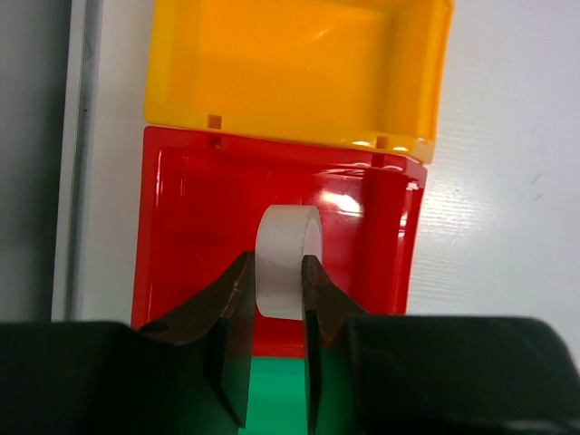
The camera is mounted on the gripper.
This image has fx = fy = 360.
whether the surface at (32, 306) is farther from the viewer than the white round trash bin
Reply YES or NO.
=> white round trash bin not visible
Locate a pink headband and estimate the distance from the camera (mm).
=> not in frame
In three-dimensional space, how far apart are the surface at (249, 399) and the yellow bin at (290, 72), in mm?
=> 252
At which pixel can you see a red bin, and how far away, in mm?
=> (199, 208), 251 mm
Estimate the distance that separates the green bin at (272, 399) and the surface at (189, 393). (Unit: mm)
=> 242
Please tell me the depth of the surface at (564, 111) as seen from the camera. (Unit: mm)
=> 276
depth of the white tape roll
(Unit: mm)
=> 139
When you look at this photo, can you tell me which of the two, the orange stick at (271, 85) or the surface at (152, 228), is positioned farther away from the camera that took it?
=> not found
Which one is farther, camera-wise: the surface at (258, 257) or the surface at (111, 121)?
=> surface at (111, 121)
